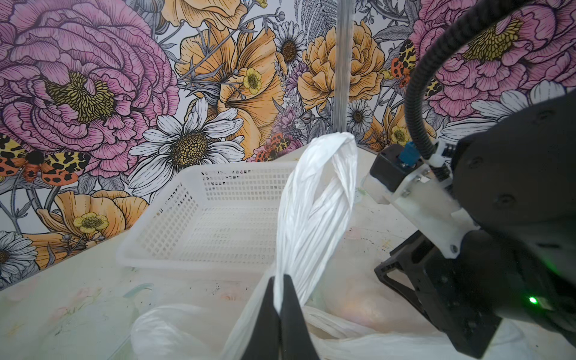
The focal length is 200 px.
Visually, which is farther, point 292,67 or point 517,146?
point 292,67

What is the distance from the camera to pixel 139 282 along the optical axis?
40.8cm

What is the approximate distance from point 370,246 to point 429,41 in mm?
488

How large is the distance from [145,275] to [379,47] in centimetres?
81.9

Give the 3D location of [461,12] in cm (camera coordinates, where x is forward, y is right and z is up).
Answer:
(43.7, 39.1, 32.5)

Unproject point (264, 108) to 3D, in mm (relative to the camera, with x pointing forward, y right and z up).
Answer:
(637, -52, 191)

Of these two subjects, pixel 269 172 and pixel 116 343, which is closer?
pixel 116 343

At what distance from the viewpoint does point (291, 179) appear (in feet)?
0.36

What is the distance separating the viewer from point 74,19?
0.36m

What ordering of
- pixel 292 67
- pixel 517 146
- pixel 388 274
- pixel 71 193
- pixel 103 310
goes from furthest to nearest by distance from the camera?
pixel 292 67 → pixel 71 193 → pixel 103 310 → pixel 388 274 → pixel 517 146

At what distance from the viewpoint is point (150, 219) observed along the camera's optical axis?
1.325 ft

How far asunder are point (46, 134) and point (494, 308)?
0.68 metres

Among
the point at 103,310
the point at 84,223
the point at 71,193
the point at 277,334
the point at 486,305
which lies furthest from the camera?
the point at 84,223

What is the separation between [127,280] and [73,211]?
221 mm

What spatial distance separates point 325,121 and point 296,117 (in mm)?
154

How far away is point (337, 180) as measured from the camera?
0.412 feet

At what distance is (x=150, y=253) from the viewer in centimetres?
39.1

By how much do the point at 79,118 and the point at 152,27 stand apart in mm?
233

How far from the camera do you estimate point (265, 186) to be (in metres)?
0.52

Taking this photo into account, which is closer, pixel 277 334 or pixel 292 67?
pixel 277 334

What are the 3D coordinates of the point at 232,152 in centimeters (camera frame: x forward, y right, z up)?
(64.0, -15.3, 6.1)

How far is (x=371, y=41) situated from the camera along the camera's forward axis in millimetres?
619

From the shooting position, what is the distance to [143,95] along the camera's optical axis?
461 mm
